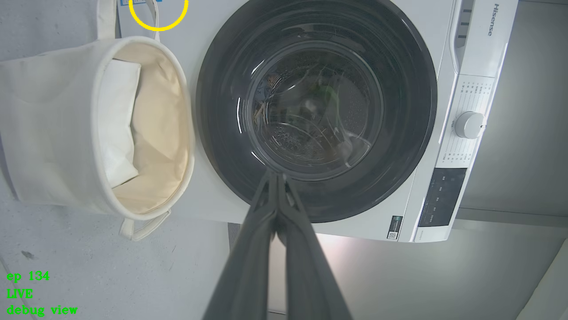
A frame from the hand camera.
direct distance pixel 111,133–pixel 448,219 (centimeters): 65.3
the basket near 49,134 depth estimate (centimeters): 24.6
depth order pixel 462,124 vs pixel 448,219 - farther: pixel 448,219
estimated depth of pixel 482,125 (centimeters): 36.6
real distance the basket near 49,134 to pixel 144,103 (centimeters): 17.2
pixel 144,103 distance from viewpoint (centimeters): 40.1
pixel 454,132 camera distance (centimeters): 37.9
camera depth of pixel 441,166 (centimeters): 40.1
